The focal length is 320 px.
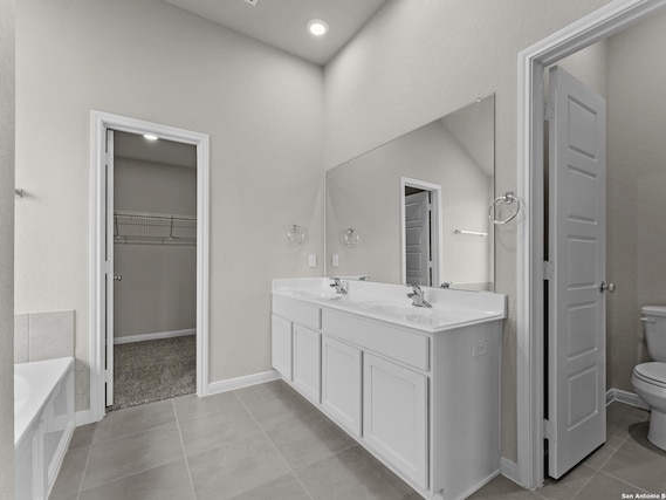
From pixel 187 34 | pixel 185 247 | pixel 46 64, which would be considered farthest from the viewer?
pixel 185 247

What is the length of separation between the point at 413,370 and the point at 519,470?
79 centimetres

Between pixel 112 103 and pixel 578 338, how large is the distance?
340 cm

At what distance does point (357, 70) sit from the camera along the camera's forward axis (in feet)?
9.25

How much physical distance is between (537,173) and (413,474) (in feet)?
5.11

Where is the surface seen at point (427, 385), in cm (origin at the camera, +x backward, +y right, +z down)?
(-141, 42, 60)

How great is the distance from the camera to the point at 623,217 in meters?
2.45

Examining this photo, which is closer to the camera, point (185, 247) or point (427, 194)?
point (427, 194)

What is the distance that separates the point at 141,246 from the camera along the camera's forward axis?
4561 mm

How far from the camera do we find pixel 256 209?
2.96m

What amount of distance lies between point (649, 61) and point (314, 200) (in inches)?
113

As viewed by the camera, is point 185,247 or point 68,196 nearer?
point 68,196

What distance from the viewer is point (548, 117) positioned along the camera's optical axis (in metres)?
1.64

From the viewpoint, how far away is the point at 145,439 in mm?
2080

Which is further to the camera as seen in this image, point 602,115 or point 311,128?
point 311,128

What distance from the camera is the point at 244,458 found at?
1.86 m

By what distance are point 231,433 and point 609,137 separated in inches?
142

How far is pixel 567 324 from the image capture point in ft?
5.48

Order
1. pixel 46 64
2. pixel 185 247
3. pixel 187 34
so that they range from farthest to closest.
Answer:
pixel 185 247 > pixel 187 34 > pixel 46 64

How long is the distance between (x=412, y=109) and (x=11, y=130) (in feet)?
6.89

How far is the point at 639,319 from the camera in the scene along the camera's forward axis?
2368mm

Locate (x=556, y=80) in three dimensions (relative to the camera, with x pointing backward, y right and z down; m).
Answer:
(-1.63, 1.17, -0.88)

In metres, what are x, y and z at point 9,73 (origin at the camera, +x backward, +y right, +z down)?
(-0.80, -0.76, -0.42)
